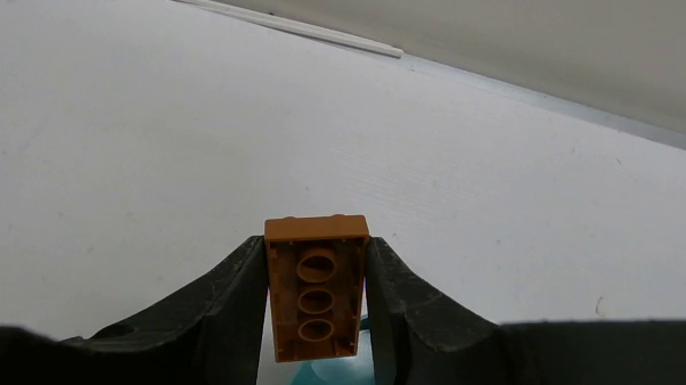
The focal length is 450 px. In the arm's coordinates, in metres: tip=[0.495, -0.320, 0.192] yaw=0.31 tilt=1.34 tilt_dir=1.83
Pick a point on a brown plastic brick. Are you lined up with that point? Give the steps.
Brown plastic brick: pixel (315, 253)
Going straight down, the gripper lands at: (315, 246)
Gap right in the image ~ -0.002 m
Gap up in the image ~ -0.005 m
Image right, in the arm's axes = (cos(yaw), sin(yaw)) = (cos(0.31), sin(0.31)) = (0.952, 0.305)
Image up, in the arm's axes = (-sin(yaw), cos(yaw)) = (-0.305, 0.952)
Move = gap right * image right + gap up * image up = -0.002 * (0.952, 0.305) + (-0.005) * (-0.305, 0.952) = (0.000, -0.005) m
New position = tip + move = (0.495, -0.320) + (0.000, -0.005) = (0.495, -0.325) m
Distance to move = sqrt(0.000**2 + (-0.005)**2) = 0.005 m
Lined up (within 0.02 m)? 0.005 < 0.02, so yes
